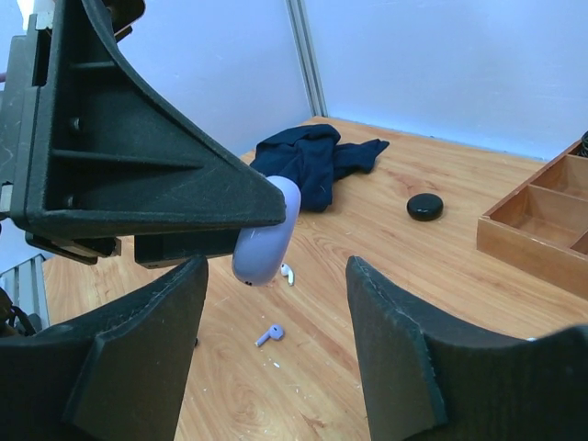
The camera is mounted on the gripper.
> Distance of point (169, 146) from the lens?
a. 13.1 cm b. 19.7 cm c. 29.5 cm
a
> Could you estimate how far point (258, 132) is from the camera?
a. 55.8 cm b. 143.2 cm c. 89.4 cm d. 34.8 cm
c
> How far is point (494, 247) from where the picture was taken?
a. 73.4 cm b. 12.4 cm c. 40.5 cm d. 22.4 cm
c
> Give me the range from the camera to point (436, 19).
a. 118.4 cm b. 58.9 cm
b
